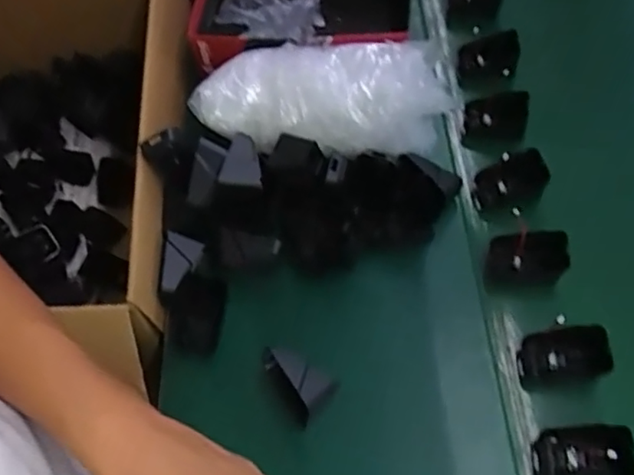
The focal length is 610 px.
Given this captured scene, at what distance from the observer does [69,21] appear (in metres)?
0.859

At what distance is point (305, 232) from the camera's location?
1.900 feet

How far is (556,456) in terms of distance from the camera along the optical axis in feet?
1.626

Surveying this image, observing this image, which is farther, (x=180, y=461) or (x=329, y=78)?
(x=329, y=78)

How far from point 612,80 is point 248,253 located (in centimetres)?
94.5

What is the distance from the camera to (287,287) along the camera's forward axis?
570 mm

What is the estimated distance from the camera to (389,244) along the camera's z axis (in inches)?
23.32

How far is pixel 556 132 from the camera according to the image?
1274 millimetres

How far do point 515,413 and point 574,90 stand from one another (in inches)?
33.20

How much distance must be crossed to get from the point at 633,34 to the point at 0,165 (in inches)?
43.25

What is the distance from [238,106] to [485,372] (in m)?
0.335

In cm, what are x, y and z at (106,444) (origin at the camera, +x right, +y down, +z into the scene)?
(-9.3, 9.2, 26.9)

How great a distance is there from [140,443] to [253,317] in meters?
0.298

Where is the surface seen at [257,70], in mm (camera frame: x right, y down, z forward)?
(-58, -161, 586)

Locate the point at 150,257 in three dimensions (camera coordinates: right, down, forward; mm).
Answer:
(-156, 19, 571)

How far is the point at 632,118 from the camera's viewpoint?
50.62 inches

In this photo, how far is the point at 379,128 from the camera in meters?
0.607

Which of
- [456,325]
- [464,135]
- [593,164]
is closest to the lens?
[456,325]

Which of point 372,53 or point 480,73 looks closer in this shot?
point 372,53

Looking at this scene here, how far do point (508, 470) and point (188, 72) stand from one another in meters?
0.518

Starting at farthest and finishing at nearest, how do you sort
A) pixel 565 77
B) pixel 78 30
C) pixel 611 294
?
pixel 611 294, pixel 565 77, pixel 78 30

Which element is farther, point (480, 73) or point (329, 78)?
point (480, 73)

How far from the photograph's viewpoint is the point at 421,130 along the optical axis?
618 millimetres
